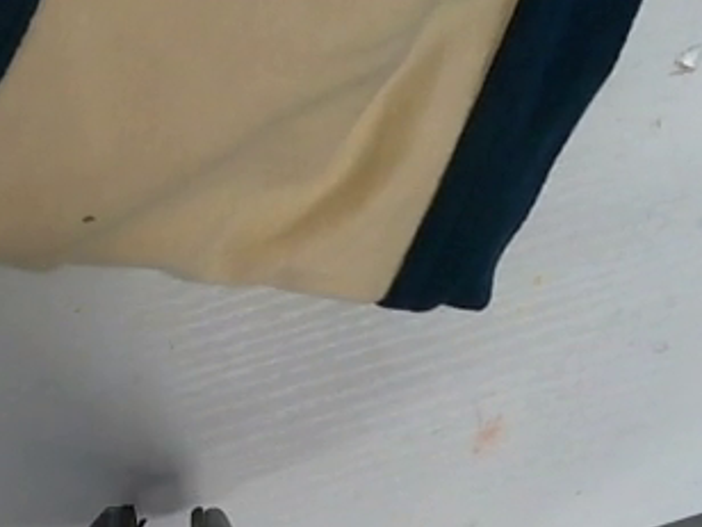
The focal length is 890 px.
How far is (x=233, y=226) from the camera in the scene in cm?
12.1

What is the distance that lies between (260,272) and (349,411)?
0.038 metres

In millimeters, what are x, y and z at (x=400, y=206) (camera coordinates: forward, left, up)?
(129, -6, 8)

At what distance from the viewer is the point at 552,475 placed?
0.184 meters

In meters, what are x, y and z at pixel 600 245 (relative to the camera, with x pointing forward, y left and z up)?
(0.154, -0.040, 0.002)

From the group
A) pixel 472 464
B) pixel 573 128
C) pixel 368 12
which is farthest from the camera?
pixel 472 464

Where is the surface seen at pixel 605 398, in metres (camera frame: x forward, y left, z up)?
(0.176, -0.048, -0.026)

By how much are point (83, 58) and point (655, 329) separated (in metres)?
0.116

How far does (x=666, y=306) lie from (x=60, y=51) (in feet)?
0.383

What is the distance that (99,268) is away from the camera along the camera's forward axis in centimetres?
12.0

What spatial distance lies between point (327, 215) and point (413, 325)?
0.100ft

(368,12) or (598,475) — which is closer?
(368,12)

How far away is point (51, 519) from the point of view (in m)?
0.140

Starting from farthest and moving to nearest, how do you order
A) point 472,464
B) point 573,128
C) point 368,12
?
point 472,464
point 573,128
point 368,12

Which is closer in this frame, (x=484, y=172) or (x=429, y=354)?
(x=484, y=172)

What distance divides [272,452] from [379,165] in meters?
0.055

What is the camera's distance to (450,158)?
0.422 ft

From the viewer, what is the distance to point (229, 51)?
107 mm

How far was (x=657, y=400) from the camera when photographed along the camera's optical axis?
0.183 meters

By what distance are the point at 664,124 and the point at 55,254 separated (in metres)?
0.093

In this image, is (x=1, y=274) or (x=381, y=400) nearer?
(x=1, y=274)

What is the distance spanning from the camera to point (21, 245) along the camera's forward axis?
109mm

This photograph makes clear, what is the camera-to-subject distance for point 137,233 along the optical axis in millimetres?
115
